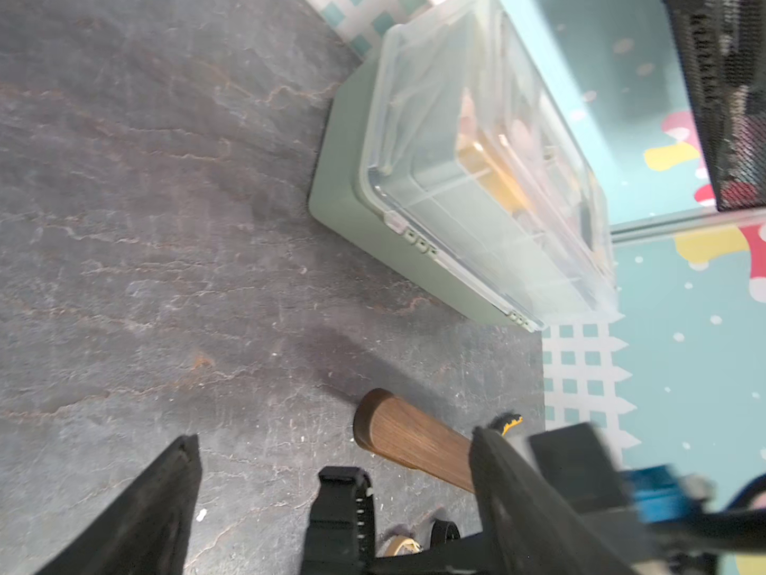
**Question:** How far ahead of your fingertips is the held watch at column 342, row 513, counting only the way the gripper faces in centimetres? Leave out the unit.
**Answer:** 6

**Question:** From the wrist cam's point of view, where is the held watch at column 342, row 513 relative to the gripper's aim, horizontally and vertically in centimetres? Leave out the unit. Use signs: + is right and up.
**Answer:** 0, -13

